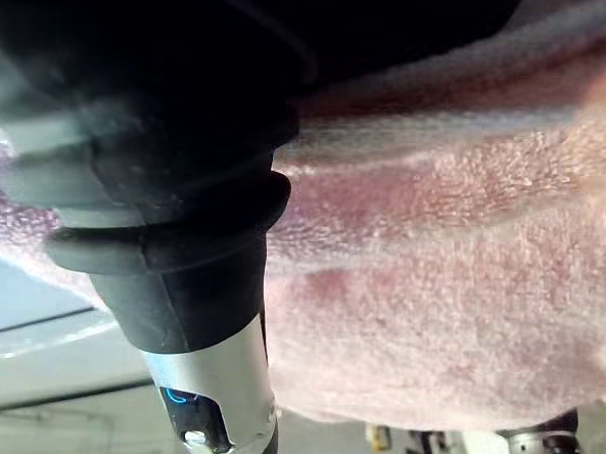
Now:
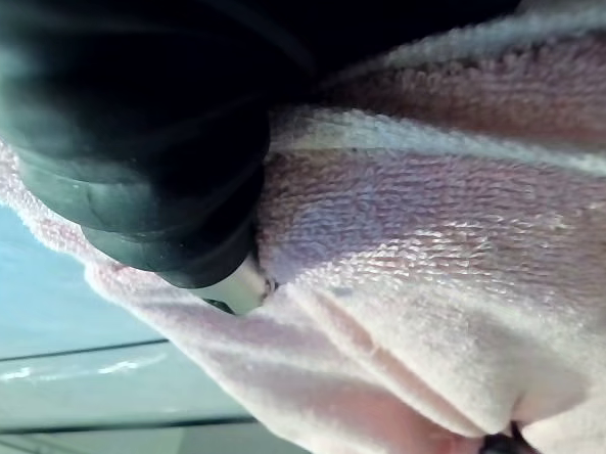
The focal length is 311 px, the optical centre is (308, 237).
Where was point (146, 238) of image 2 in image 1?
moved
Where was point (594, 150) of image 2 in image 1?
out of view
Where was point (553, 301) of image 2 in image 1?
out of view
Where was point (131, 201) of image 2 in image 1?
moved
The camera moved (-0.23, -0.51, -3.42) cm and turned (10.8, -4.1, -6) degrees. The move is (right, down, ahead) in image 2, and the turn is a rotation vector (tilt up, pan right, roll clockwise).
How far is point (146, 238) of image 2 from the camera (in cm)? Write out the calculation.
Match in image 1: it moved, so can't triangulate
Depth by eye: about 6.1 cm
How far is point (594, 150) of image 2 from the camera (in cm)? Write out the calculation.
Match in image 1: out of view, so can't triangulate
Depth by eye: about 7.1 cm
